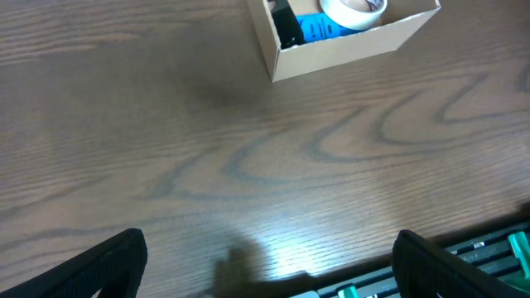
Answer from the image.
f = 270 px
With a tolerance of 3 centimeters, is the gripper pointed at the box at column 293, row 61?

No.

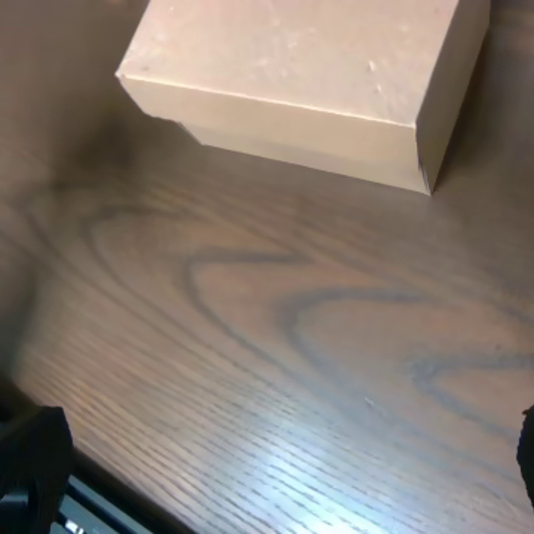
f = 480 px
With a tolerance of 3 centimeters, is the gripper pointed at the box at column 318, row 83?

No.

